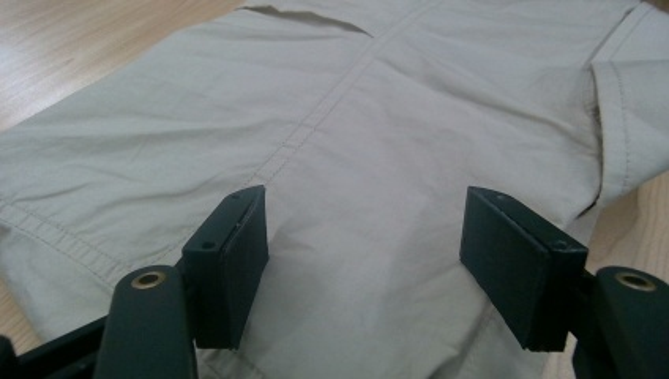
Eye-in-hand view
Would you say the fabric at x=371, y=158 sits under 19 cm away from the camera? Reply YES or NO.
YES

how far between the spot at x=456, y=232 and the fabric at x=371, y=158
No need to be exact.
approximately 4 cm

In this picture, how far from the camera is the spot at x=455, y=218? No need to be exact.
approximately 11 cm

